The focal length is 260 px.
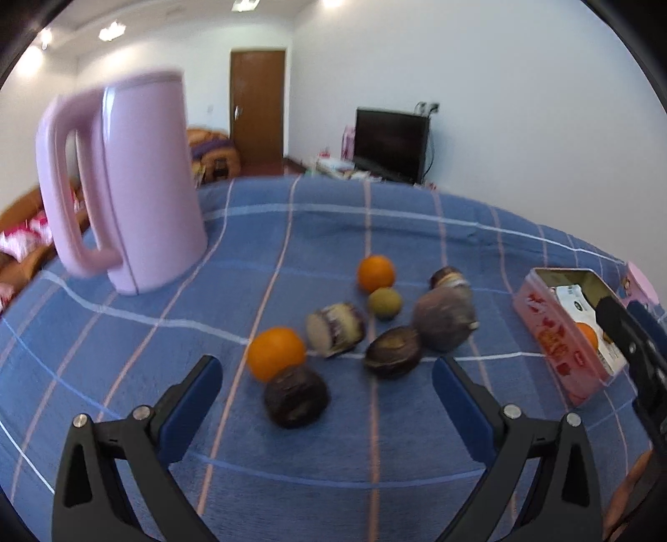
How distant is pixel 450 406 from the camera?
0.277 feet

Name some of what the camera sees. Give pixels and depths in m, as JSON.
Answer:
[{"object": "tall pink kettle", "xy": [124, 187], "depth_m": 0.158}, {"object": "small green fruit", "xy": [385, 303], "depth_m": 0.200}]

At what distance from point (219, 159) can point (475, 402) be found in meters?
3.26

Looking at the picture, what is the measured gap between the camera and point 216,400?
0.14m

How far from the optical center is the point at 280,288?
0.23 m

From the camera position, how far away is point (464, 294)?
0.571 ft

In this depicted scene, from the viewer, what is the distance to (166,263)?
224 millimetres

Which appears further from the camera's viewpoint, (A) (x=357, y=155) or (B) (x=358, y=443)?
(A) (x=357, y=155)

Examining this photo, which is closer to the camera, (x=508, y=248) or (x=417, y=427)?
(x=417, y=427)

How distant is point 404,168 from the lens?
57.65 inches

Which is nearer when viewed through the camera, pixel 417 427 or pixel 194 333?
pixel 417 427

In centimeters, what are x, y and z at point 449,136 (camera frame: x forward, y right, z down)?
(121.1, 74.1, -89.5)

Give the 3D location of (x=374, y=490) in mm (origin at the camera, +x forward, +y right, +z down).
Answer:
(102, 26, 110)

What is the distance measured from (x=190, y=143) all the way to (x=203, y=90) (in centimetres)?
98.1

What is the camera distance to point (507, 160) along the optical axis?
931mm

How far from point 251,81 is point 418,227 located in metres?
4.24

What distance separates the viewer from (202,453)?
0.11 metres

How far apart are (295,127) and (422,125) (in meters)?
2.78
